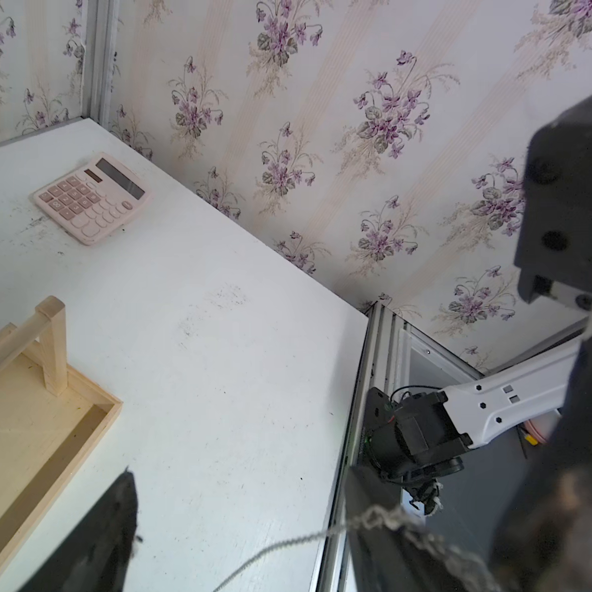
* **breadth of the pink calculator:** 147 mm.
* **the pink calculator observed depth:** 550 mm.
